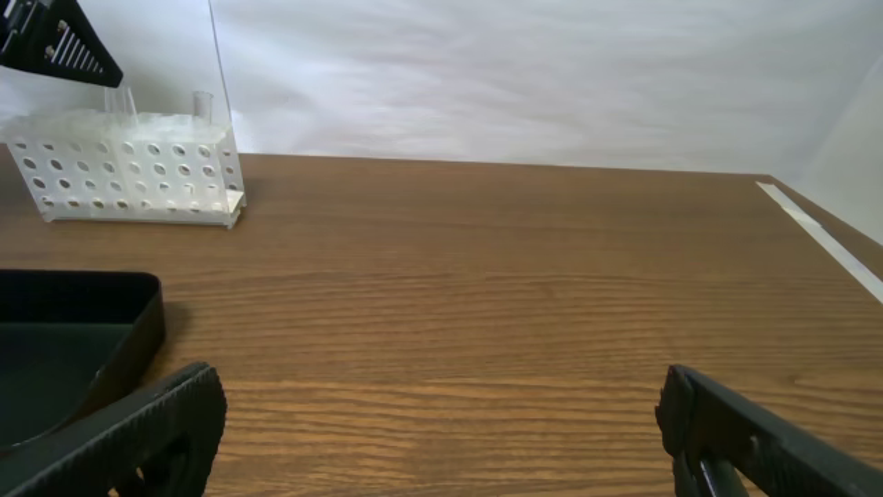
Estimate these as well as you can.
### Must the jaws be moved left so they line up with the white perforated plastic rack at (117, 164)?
Yes.

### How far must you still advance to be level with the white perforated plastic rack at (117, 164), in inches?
11.6 in.

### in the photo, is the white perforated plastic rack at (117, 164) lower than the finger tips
No.

